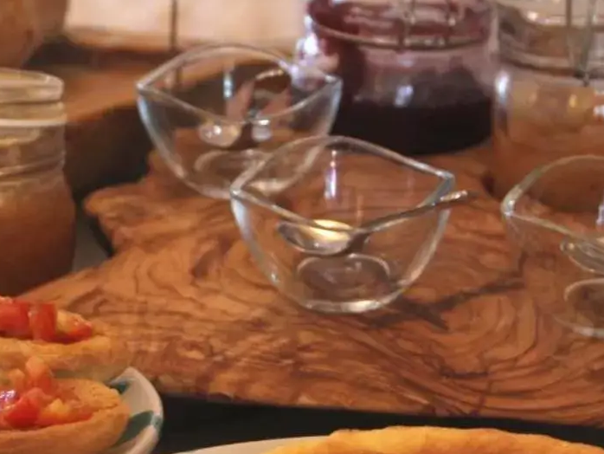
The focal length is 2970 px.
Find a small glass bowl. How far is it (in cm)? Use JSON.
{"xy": [340, 221], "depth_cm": 128.7}
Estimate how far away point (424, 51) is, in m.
1.483
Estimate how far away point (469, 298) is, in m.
1.266
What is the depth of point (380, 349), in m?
1.205
